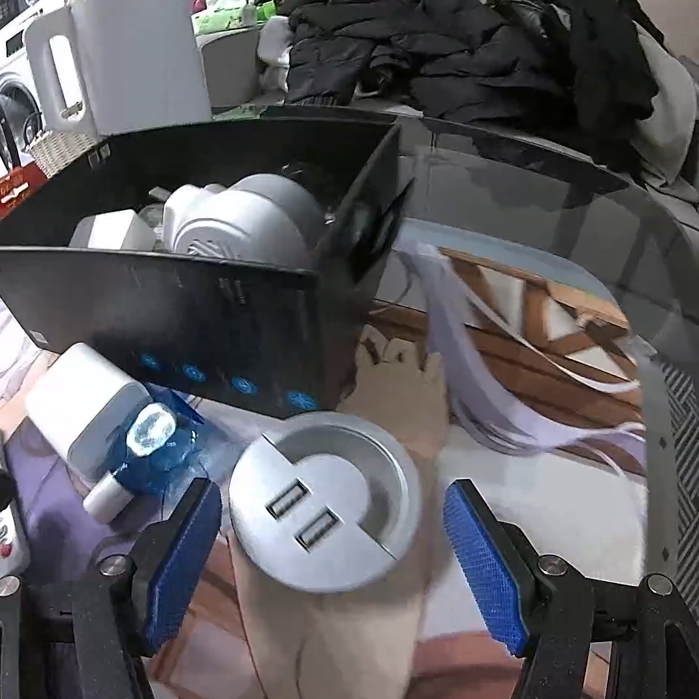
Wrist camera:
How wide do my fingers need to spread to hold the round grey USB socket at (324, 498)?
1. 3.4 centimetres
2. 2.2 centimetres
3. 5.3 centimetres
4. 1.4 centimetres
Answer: 3
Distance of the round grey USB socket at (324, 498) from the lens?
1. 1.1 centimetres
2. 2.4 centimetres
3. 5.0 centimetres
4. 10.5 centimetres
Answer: 4
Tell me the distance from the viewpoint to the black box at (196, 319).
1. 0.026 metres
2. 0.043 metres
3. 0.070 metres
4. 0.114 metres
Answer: 4
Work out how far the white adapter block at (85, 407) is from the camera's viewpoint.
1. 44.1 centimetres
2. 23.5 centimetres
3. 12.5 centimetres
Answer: 3
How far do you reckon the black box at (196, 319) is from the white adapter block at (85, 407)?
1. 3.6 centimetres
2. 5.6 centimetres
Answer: 2
